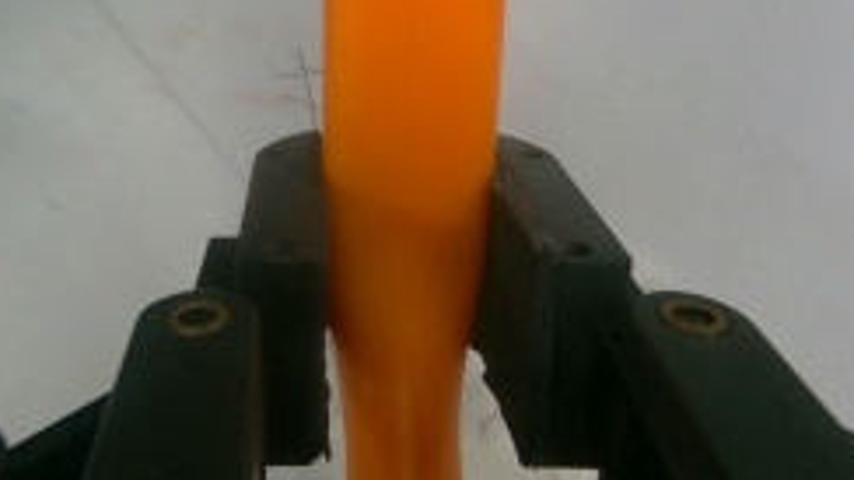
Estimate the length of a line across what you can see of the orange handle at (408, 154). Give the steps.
True size: about 2.0 cm
Edges: (327, 154), (491, 154)
Size in the image = 491 - 327 = 164 px
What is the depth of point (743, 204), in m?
0.181
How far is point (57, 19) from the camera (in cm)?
25.6
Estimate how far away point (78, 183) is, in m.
0.232
